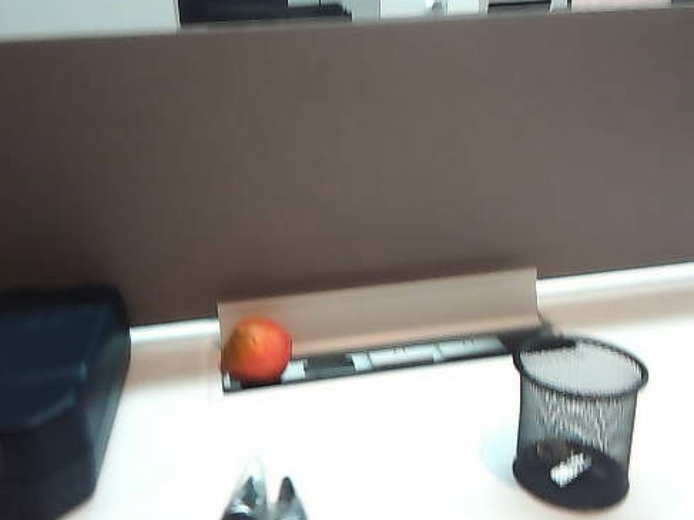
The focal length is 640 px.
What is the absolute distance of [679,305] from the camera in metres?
0.785

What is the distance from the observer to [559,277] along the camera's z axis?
31.88 inches

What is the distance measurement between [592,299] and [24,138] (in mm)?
666

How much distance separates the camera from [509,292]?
0.762 meters

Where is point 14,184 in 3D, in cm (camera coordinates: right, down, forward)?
(-33.4, -7.6, 64.3)

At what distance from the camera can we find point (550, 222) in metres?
0.779

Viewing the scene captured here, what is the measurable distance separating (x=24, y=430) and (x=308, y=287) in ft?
1.189

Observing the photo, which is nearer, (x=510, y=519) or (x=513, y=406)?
(x=510, y=519)

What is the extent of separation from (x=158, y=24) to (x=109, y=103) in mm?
1811

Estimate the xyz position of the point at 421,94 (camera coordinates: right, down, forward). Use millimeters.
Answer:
(79, -177, 690)

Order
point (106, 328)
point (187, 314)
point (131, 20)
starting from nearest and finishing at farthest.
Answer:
point (106, 328)
point (187, 314)
point (131, 20)

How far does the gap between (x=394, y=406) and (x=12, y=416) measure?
1.045 ft

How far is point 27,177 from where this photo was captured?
64.3 centimetres

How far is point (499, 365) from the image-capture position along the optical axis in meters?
0.666

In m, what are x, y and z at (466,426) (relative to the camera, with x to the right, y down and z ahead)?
(0.104, 0.145, 0.572)

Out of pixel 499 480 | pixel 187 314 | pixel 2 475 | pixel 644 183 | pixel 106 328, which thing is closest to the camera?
pixel 2 475

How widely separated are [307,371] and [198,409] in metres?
0.118

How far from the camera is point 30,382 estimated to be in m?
0.495

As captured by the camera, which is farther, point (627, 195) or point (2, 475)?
point (627, 195)

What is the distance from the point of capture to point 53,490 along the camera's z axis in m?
0.466

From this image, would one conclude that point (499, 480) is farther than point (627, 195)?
No

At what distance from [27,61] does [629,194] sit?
2.210 feet

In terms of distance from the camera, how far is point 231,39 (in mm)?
633
